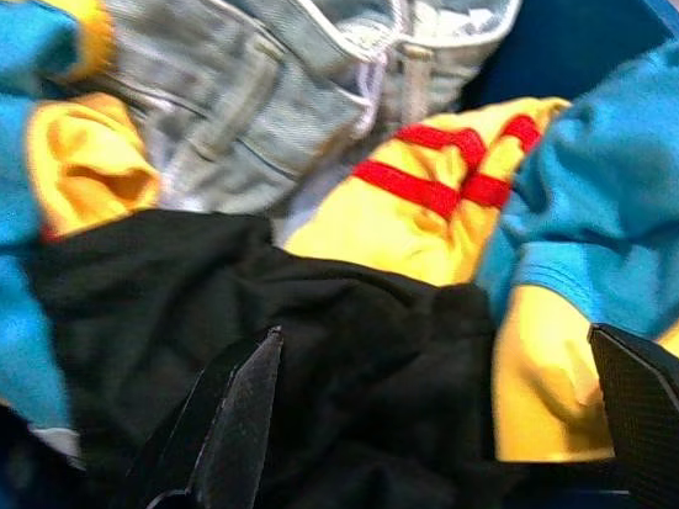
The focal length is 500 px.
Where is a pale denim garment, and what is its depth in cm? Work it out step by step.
Pixel: (249, 95)
Edge pixels: (121, 97), (377, 97)
Size in the image = 377 − 121 = 256 px
True size ≈ 9.2 cm
Distance = focal length × true size / size in the image = 500 × 9.2 / 256 = 18.0 cm
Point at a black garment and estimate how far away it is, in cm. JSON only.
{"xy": [377, 473], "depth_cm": 11.1}
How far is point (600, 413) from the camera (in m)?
0.116
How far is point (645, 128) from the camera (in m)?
0.141
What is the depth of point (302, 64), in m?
0.174
